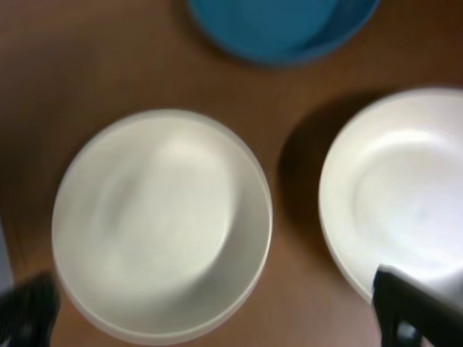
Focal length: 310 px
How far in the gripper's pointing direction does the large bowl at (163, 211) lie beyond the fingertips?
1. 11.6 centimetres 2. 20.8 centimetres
2
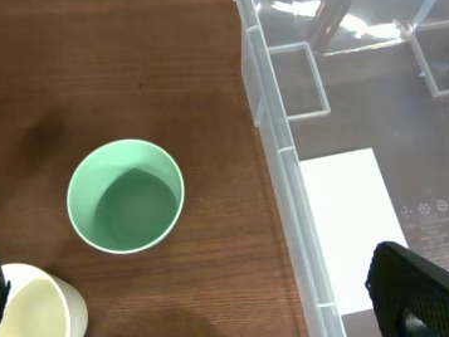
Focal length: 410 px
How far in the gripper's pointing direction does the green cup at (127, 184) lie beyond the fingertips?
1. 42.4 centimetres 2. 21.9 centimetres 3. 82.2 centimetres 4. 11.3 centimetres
2
